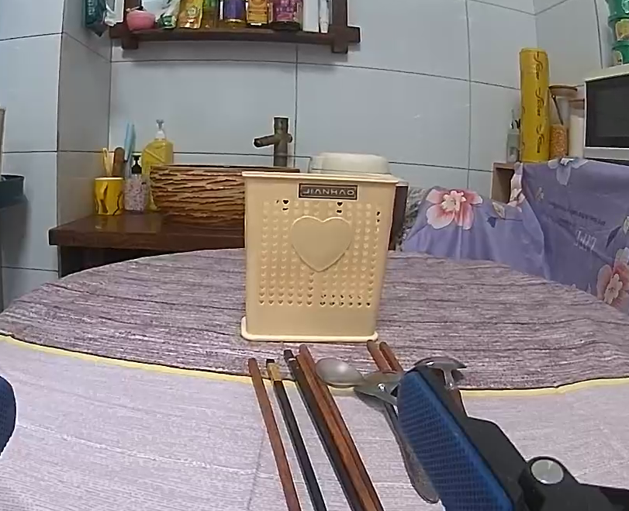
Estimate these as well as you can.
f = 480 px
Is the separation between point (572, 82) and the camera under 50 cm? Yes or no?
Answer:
no
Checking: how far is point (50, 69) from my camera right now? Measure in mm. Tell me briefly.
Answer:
The z-distance from the camera to point (50, 69) is 944 mm.
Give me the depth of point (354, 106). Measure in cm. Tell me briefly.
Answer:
Looking through the camera, point (354, 106) is about 145.1 cm away.
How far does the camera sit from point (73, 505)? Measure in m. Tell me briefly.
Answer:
The z-distance from the camera to point (73, 505) is 0.192 m.
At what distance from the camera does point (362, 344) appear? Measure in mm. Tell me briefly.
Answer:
The camera is separated from point (362, 344) by 452 mm.
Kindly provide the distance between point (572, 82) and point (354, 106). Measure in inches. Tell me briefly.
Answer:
Point (354, 106) lies at a distance from point (572, 82) of about 29.4 in.
